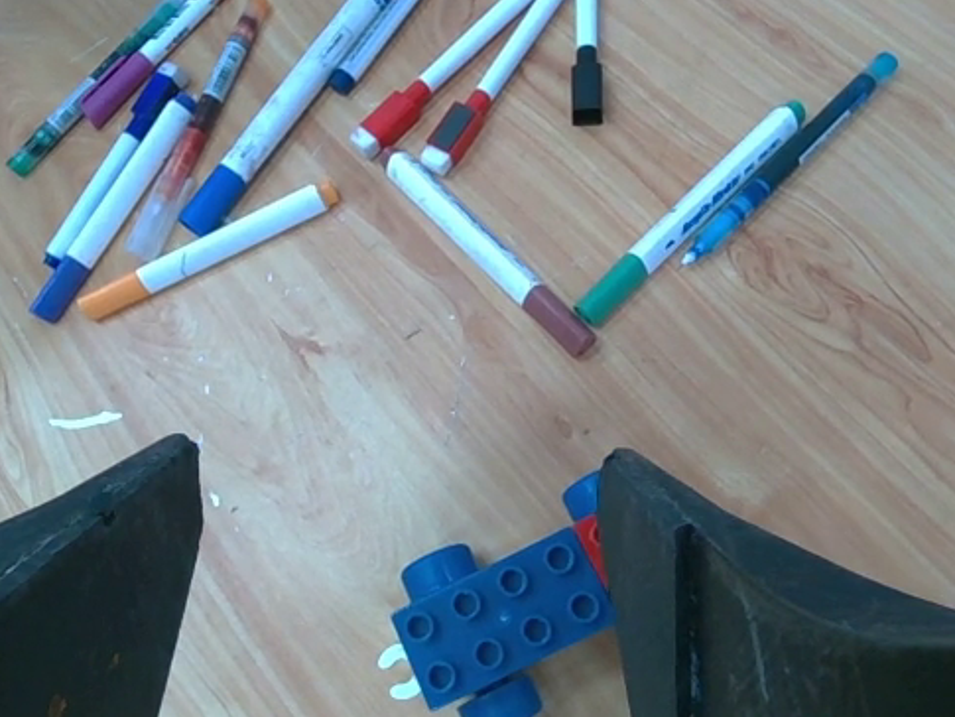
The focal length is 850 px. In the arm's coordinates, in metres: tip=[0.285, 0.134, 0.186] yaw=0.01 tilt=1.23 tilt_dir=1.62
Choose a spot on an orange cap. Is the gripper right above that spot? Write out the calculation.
Orange cap: at (117, 296)
Going straight down, the gripper lands at: (481, 563)
Offset right in the image ≈ -0.156 m
Offset up in the image ≈ 0.118 m
Image right, in the arm's axes = (cos(yaw), sin(yaw)) = (cos(0.01), sin(0.01)) = (1.000, 0.010)
Image up, in the arm's axes = (-sin(yaw), cos(yaw)) = (-0.010, 1.000)
Move = offset right × image right + offset up × image up = -0.156 × (1.000, 0.010) + 0.118 × (-0.010, 1.000) = (-0.157, 0.116) m
Goal = tip + move = (0.285, 0.134) + (-0.157, 0.116) = (0.128, 0.250) m
Distance to move = √((-0.157)² + 0.116²) = 0.195 m
Lined up (within 0.02 m)? 0.195 ≥ 0.02, so no
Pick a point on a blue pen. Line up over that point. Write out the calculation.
Blue pen: at (824, 125)
Going straight down, the gripper lands at: (481, 563)
Offset right in the image ≈ 0.141 m
Offset up in the image ≈ 0.165 m
Image right, in the arm's axes = (cos(yaw), sin(yaw)) = (cos(0.01), sin(0.01)) = (1.000, 0.010)
Image up, in the arm's axes = (-sin(yaw), cos(yaw)) = (-0.010, 1.000)
Move = offset right × image right + offset up × image up = 0.141 × (1.000, 0.010) + 0.165 × (-0.010, 1.000) = (0.139, 0.166) m
Goal = tip + move = (0.285, 0.134) + (0.139, 0.166) = (0.424, 0.300) m
Distance to move = √(0.139² + 0.166²) = 0.217 m
Lined up already (within 0.02 m)? 0.217 ≥ 0.02, so no
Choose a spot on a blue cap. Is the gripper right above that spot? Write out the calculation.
Blue cap: at (221, 190)
Going straight down, the gripper lands at: (481, 563)
Offset right in the image ≈ -0.109 m
Offset up in the image ≈ 0.162 m
Image right, in the arm's axes = (cos(yaw), sin(yaw)) = (cos(0.01), sin(0.01)) = (1.000, 0.010)
Image up, in the arm's axes = (-sin(yaw), cos(yaw)) = (-0.010, 1.000)
Move = offset right × image right + offset up × image up = -0.109 × (1.000, 0.010) + 0.162 × (-0.010, 1.000) = (-0.111, 0.161) m
Goal = tip + move = (0.285, 0.134) + (-0.111, 0.161) = (0.174, 0.295) m
Distance to move = √((-0.111)² + 0.161²) = 0.196 m
Lined up (within 0.02 m)? 0.196 ≥ 0.02, so no
